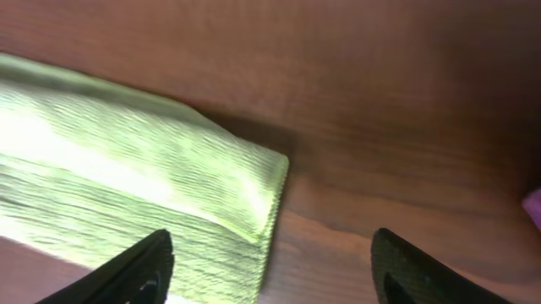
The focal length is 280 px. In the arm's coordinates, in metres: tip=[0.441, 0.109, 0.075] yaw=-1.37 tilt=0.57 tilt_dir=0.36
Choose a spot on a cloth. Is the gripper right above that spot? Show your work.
Cloth: at (127, 169)
Spot straight below the gripper: (280, 221)
Error right in the picture ≈ -0.090 m
Error up in the picture ≈ 0.031 m
Picture right, in the arm's axes = (cos(yaw), sin(yaw)) = (cos(-1.37), sin(-1.37)) = (0.199, -0.980)
Picture up, in the arm's axes = (-sin(yaw), cos(yaw)) = (0.980, 0.199)
Move = error right * picture right + error up * picture up = -0.090 * (0.199, -0.980) + 0.031 * (0.980, 0.199) = (0.012, 0.094) m
Target = tip + move = (0.441, 0.109) + (0.012, 0.094) = (0.453, 0.203) m
Distance to move = sqrt(0.012^2 + 0.094^2) = 0.095 m
Lined up (within 0.02 m)? 0.095 >= 0.02, so no
